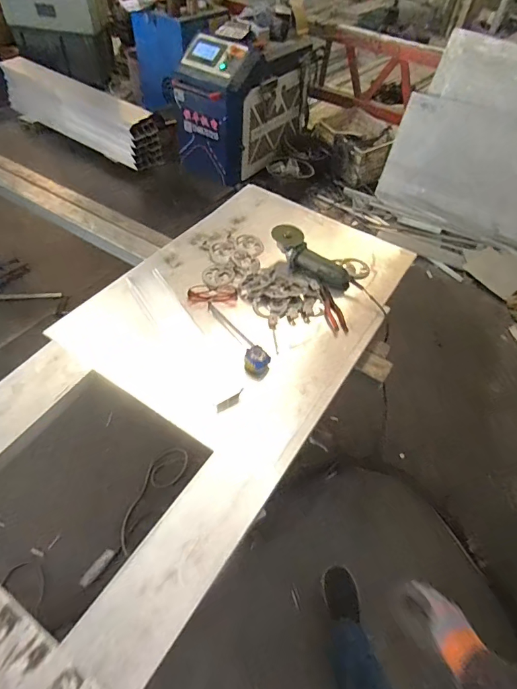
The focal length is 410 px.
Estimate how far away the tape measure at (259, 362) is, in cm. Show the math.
Endpoints: (257, 345), (257, 379)
Physical size ~ 8.7 cm
Size in the image = 379 - 345 = 34 px
Depth = focal length * physical size / size in the image = 410 * 8.7 / 34 = 104.9 cm
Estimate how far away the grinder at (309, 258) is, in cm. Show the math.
Endpoints: (272, 229), (344, 291)
Physical size ~ 29.6 cm
Size in the image = sqrt((344 - 272)**2 + (291 - 229)**2) = 95 px
Depth = focal length * physical size / size in the image = 410 * 29.6 / 95 = 127.7 cm
